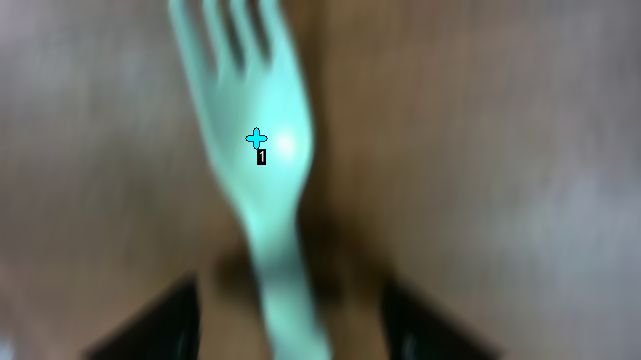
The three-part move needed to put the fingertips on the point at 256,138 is 10 mm to the left, 44 mm up and 5 mm forward.
